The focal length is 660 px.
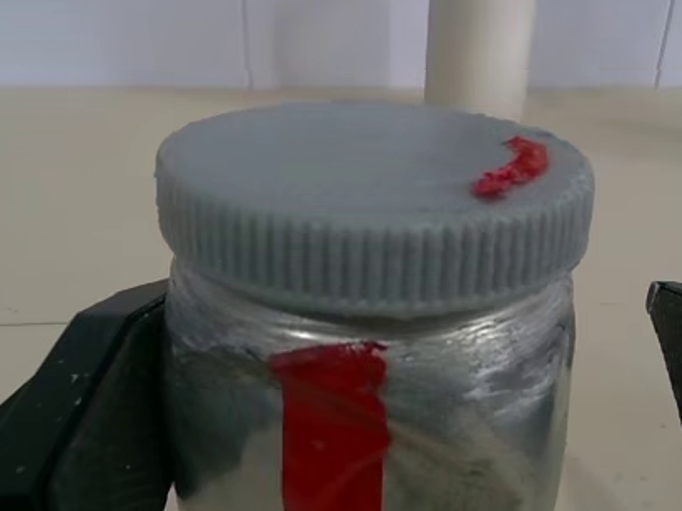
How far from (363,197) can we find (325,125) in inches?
1.01

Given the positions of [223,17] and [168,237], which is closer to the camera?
[168,237]

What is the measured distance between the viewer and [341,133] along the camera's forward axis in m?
0.081

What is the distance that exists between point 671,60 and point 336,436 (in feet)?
2.152

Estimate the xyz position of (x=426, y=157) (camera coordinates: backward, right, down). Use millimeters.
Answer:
(-73, 10, -11)

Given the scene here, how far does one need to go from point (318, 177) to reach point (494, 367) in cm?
2.5

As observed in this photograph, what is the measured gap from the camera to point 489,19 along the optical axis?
0.421 metres

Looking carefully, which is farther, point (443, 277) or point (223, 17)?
point (223, 17)

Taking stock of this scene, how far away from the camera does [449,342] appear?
60 mm

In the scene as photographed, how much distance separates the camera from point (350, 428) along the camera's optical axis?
6.1cm

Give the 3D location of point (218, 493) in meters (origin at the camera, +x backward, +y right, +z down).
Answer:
(-0.072, -0.013, 0.026)

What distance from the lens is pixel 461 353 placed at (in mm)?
60

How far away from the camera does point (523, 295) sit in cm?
6.1

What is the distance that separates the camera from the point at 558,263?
6.3 cm

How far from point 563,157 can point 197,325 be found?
0.143 feet

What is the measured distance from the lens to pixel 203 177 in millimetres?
64

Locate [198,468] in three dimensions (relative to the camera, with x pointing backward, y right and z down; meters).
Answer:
(-0.073, -0.015, 0.023)

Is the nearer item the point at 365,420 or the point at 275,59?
the point at 365,420

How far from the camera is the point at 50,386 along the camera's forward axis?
0.216ft

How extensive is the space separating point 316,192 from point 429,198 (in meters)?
0.011
